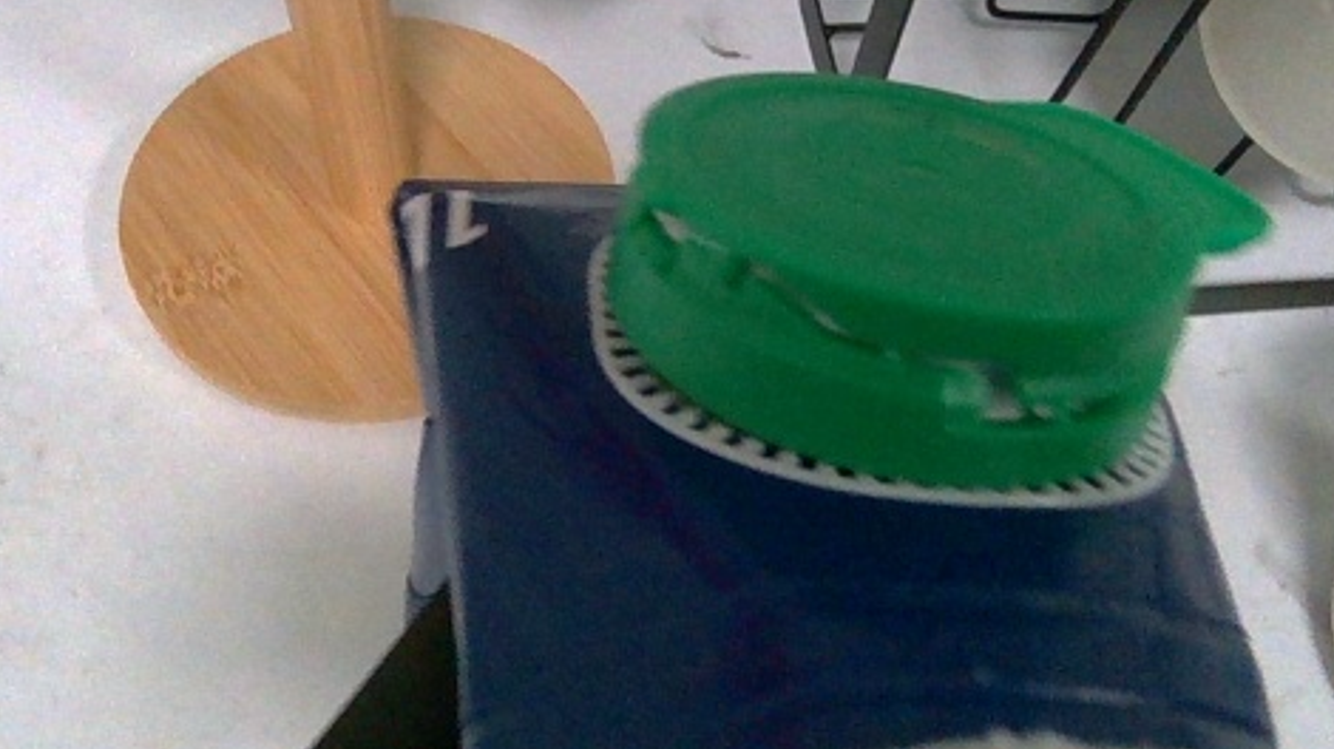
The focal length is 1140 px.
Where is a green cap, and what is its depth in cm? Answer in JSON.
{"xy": [906, 282], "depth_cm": 6.4}
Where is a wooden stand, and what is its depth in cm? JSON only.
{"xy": [259, 245], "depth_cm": 27.9}
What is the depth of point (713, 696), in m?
0.06
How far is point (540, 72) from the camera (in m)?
0.32
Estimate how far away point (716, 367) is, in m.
0.07
